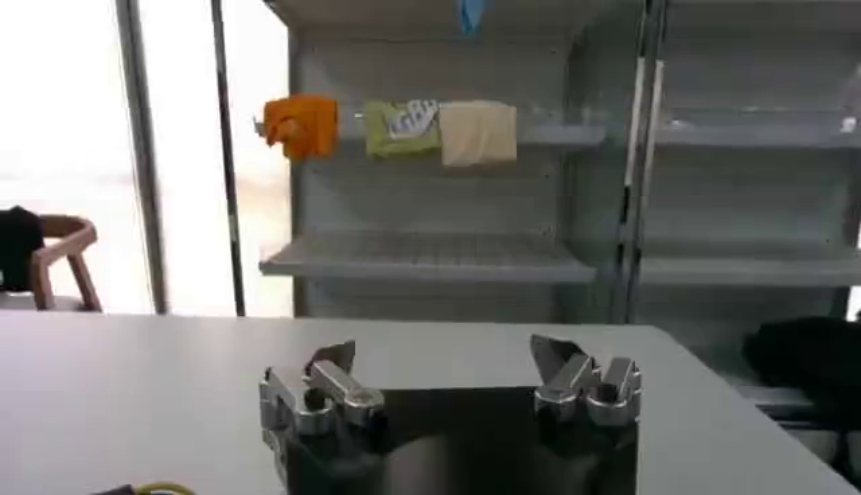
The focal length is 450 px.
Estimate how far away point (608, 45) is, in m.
1.137
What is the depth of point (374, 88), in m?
1.475
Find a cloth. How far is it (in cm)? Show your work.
Pixel: (300, 117)
Endpoints: (264, 127), (337, 127)
Size in the image = 337 − 264 = 73 px
Physical size ≈ 18.6 cm
Depth = focal length × physical size / size in the image = 450 × 18.6 / 73 = 114.7 cm
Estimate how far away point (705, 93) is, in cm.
143.1
